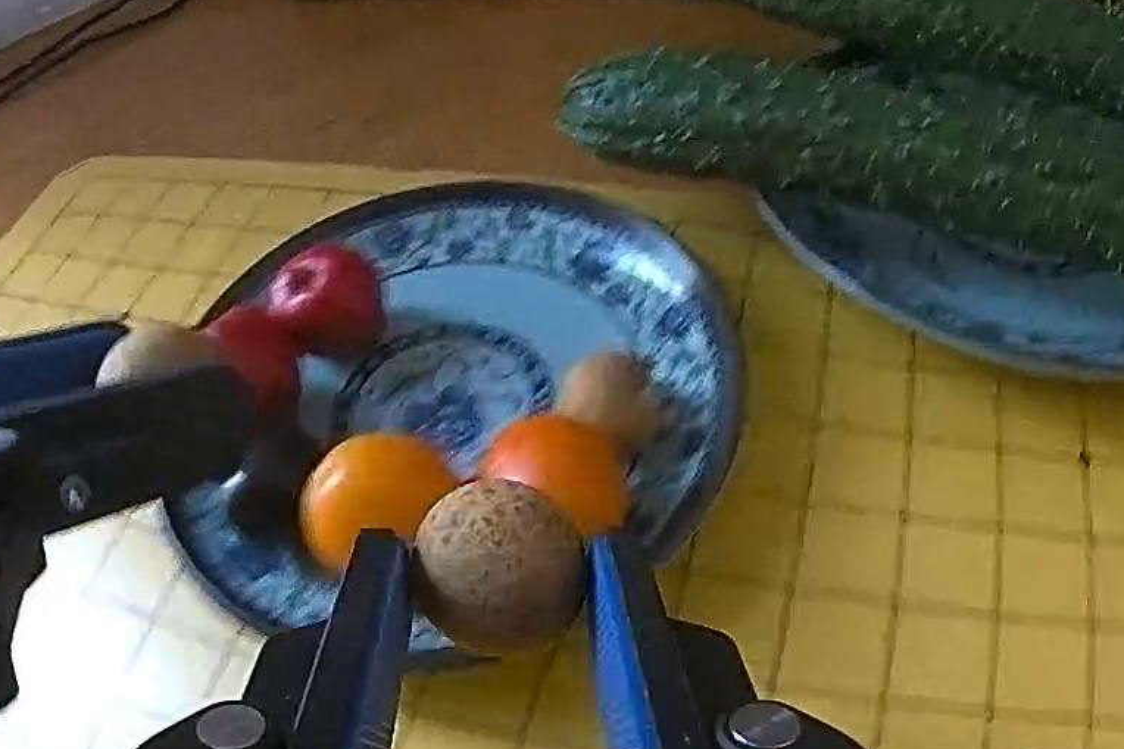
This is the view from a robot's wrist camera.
What depth direction, closer to the camera or farther from it, takes the blue-patterned fruit plate at column 1004, row 306 to the small brown fruit at column 498, row 552?

Closer.

Is the small brown fruit at column 498, row 552 to the right of the blue-patterned fruit plate at column 1004, row 306 or to the left of it, in the image?

Left.

Would the small brown fruit at column 498, row 552 be narrow enough for fingers opened to 4 cm?

Yes.

